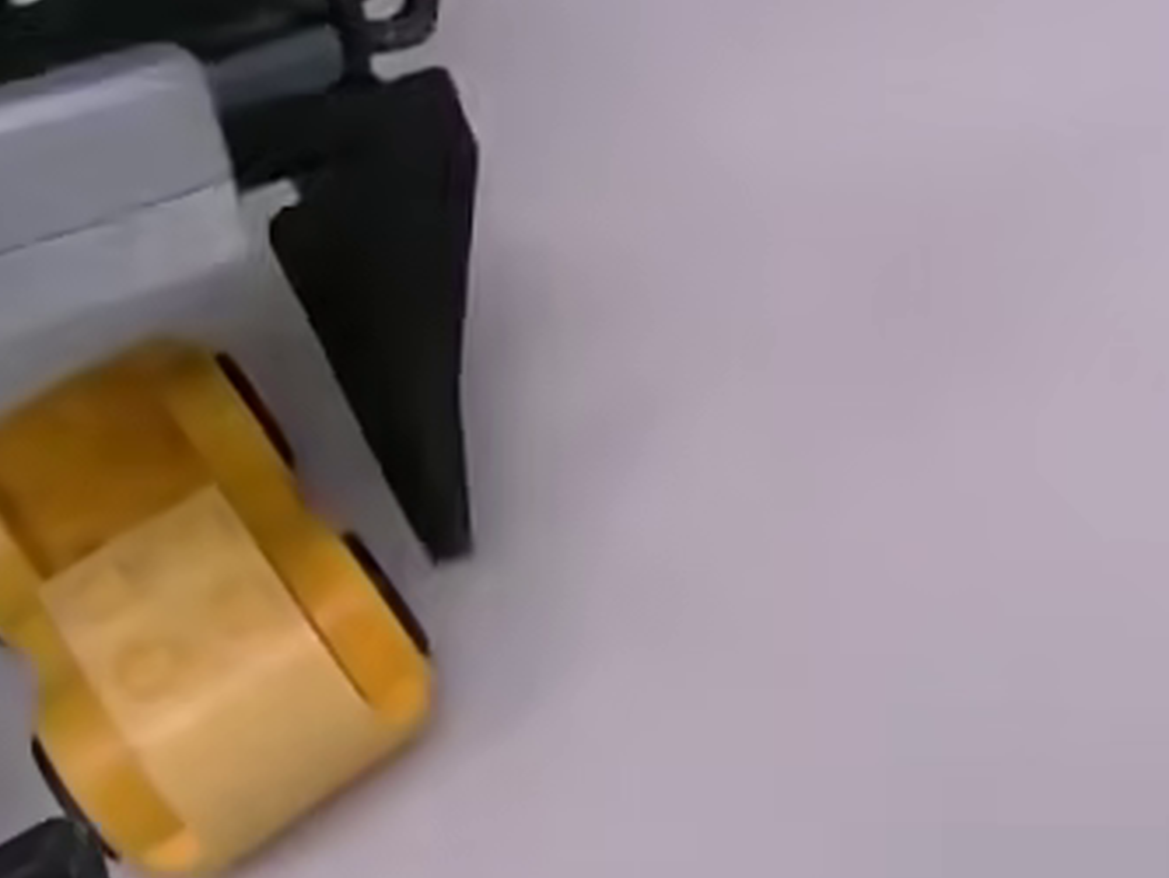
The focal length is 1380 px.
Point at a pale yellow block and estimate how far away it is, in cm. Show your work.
Position in the image: (232, 673)
Endpoints: (129, 534), (304, 808)
Apparent size = √((304 − 129)² + (808 − 534)²) = 325 px
Physical size ≈ 5.2 cm
Distance from the camera = focal length × physical size / apparent size = 1380 × 5.2 / 325 = 22.1 cm
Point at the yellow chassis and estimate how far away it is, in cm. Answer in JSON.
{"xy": [57, 477], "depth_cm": 23.7}
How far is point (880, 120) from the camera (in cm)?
32.3
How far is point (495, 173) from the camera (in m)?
0.309
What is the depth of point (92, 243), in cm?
15.2
